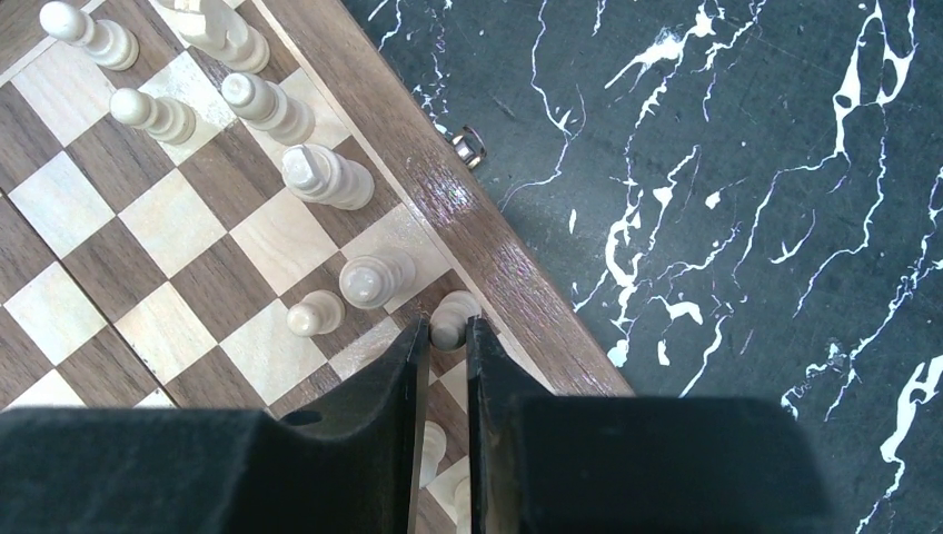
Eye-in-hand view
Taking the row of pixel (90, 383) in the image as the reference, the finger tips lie above it.
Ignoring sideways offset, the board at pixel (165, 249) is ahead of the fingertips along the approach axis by 0.04 meters.
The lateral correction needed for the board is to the left.
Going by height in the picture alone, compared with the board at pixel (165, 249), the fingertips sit lower.
